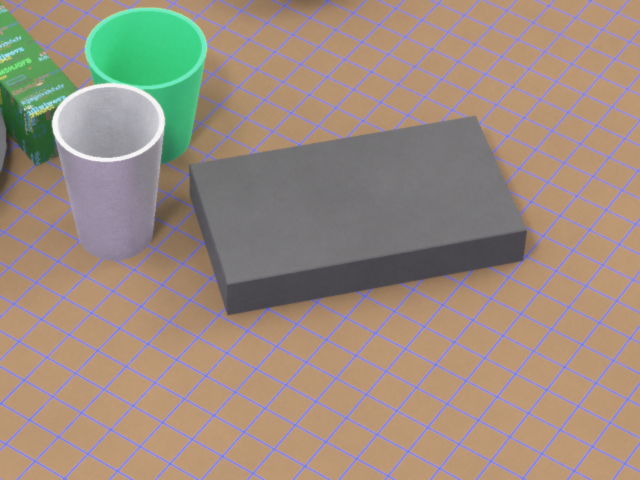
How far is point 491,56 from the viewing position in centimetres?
156.1

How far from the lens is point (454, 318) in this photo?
1394 mm

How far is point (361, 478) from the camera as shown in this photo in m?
1.31

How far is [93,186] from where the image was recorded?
1362mm

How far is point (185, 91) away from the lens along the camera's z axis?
1431 mm

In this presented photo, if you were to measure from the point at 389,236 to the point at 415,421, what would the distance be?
0.420 feet

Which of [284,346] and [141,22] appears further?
[141,22]

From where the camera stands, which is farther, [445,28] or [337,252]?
[445,28]

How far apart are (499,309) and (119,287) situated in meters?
0.24

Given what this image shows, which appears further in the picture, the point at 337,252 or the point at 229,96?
the point at 229,96

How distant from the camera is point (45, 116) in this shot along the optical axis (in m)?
1.45

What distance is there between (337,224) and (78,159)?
0.17 metres

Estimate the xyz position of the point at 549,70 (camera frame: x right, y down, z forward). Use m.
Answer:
(0.160, -0.118, 1.552)

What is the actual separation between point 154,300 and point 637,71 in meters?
0.39

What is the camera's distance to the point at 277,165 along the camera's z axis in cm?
143.9

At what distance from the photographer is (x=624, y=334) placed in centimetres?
138.9

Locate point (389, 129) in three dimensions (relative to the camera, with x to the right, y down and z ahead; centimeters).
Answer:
(4.7, -7.5, 150.8)
